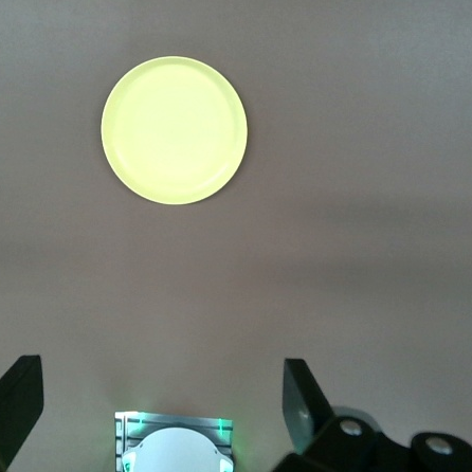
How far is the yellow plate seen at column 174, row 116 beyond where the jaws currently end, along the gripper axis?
Approx. 38.2 cm
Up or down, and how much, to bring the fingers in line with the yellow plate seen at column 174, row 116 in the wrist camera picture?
14.9 cm up
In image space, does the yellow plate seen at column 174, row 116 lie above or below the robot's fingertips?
Above
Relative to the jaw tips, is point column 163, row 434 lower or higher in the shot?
Lower
